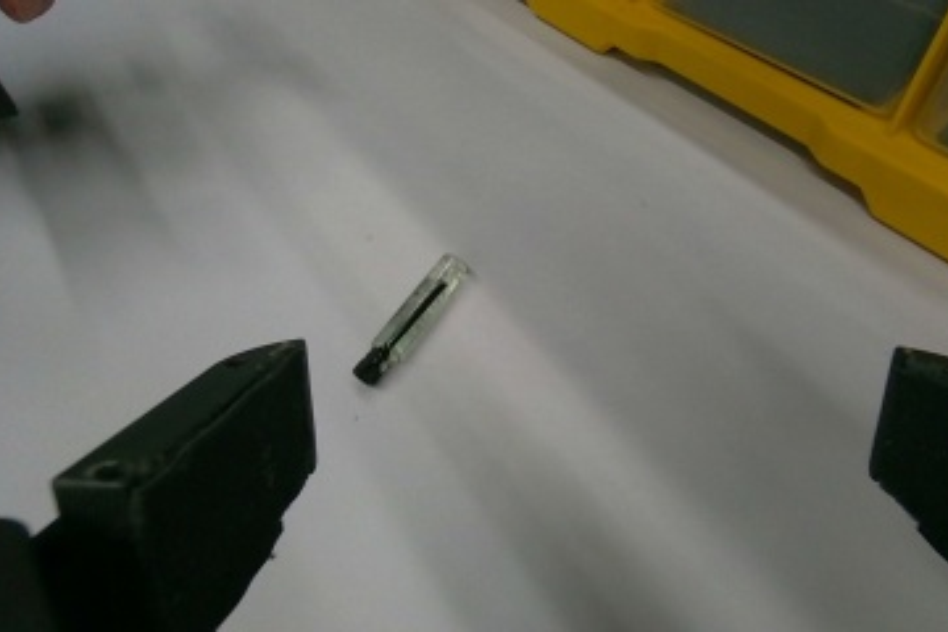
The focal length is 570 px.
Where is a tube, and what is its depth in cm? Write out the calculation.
Pixel: (412, 319)
Edges: (364, 384), (459, 260)
Size in the image = √((459 - 364)² + (384 - 260)²) = 156 px
True size ≈ 5.4 cm
Depth = focal length × true size / size in the image = 570 × 5.4 / 156 = 19.7 cm
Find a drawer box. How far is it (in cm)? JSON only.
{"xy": [899, 159], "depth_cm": 18.2}
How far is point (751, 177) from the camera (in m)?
0.22
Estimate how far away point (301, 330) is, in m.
0.20
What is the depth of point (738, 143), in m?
0.23
